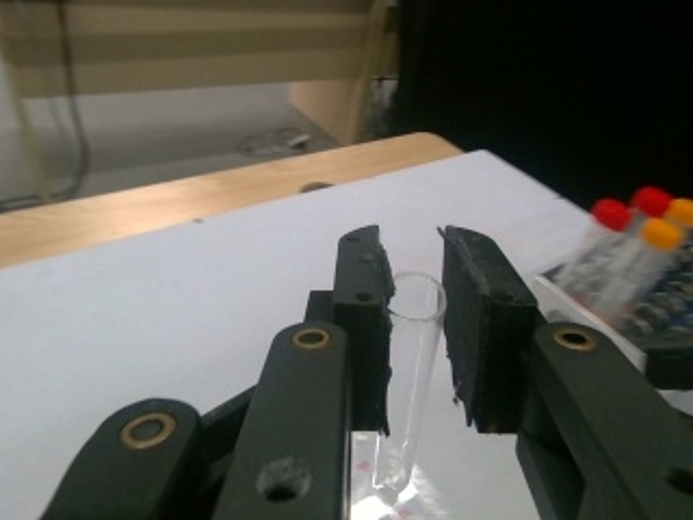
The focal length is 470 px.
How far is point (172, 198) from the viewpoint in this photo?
0.482 m

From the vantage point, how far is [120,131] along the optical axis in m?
1.970

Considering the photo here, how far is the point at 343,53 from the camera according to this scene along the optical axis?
174.6 centimetres

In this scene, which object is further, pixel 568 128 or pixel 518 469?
pixel 568 128

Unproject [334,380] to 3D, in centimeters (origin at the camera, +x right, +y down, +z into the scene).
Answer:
(-0.2, 1.6, 6.3)

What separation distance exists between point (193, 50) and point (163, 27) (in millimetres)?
112

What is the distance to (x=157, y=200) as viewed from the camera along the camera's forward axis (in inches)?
18.75

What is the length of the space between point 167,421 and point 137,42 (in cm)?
156.9

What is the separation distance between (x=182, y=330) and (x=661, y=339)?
0.282 m

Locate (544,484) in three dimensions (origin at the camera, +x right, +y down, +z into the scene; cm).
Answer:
(3.0, 3.4, 6.9)

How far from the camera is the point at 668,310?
11.81 inches

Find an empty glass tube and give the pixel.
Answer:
(414, 369)

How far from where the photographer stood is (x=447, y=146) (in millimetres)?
677

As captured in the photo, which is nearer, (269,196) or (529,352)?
(529,352)

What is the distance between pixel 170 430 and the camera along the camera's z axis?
58mm

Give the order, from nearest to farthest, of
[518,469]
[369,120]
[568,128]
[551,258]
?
[518,469] → [551,258] → [568,128] → [369,120]

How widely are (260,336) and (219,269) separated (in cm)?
7.8

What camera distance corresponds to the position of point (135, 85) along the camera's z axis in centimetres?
143.8
